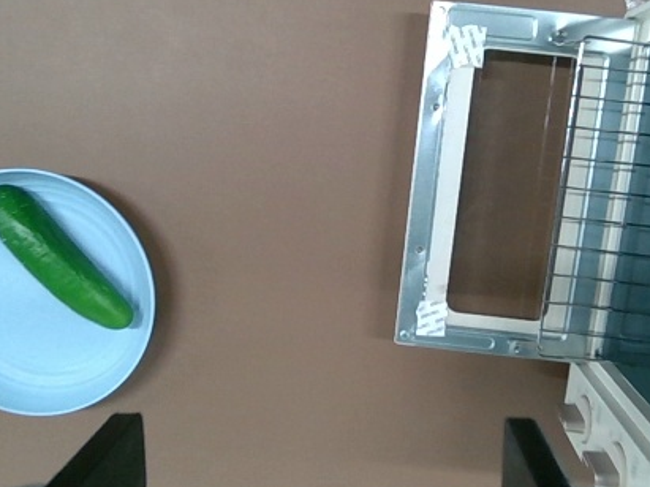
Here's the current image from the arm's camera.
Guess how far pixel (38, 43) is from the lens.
I'd say 54.7 cm.
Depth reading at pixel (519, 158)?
I'd say 53.0 cm.
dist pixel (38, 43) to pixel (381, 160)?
Straight line: 32.0 cm.
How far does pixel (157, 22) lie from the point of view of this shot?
That's 53.4 cm.
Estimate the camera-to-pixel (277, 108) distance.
Depth: 54.0 cm.
